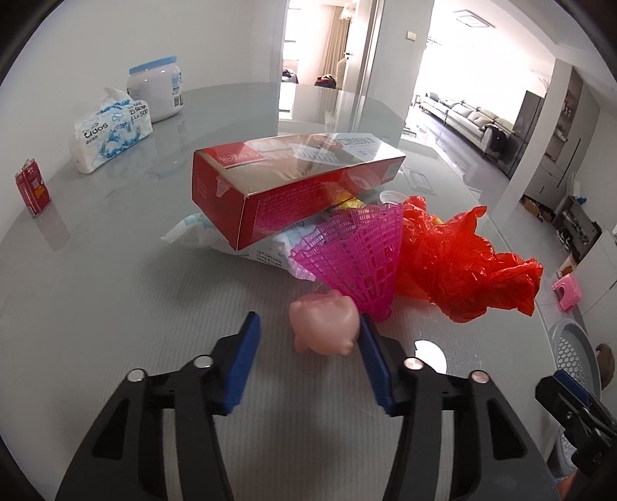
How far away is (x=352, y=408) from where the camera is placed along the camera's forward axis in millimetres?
113

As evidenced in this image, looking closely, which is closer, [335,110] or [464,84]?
[335,110]

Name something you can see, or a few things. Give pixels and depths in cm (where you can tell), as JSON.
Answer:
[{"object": "pale pink rubbery toy", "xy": [326, 322], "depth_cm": 10.6}, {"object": "magenta plastic mesh cone", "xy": [356, 254]}, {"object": "pink stool", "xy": [567, 293]}, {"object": "red carton", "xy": [285, 185], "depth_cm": 10.9}, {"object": "crumpled red plastic bag", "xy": [462, 262], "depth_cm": 10.1}, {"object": "tissue pack", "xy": [109, 129]}]

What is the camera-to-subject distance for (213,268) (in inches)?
6.55

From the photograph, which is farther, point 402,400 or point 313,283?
point 313,283

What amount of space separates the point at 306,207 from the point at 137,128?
40.6 cm

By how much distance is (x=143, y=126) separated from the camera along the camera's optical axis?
0.31 meters

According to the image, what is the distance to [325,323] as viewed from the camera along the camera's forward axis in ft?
0.35

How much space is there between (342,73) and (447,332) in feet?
12.07

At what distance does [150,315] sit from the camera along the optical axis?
0.438ft

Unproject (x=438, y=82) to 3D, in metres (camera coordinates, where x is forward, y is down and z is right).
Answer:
(4.212, -4.613, 3.395)

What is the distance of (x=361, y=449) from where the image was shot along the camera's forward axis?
0.10 m

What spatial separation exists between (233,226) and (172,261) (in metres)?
0.09

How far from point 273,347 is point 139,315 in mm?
98

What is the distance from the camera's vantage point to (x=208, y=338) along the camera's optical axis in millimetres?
131

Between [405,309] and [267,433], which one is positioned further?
[405,309]

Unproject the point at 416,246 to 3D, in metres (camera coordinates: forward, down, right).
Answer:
(0.125, -0.007, 0.061)

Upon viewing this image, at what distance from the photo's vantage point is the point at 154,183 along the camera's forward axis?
234 millimetres
